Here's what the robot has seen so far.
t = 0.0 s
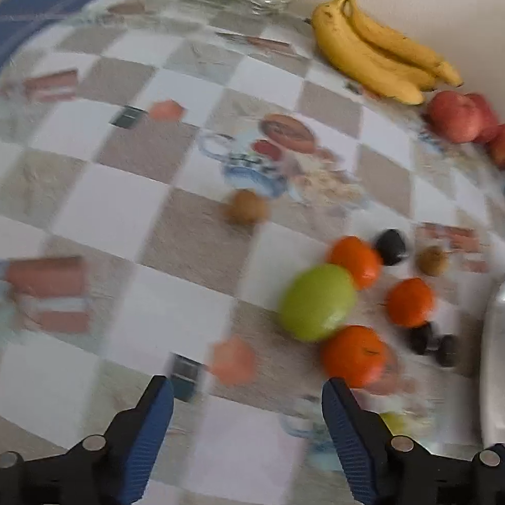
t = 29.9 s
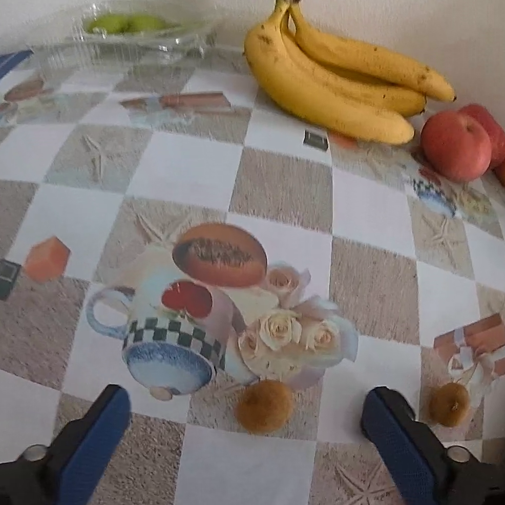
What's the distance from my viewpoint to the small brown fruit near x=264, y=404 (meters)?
0.131 meters
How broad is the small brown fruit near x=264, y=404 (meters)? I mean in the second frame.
0.027 meters
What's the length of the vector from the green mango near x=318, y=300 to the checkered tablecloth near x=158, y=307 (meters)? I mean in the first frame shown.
0.093 meters
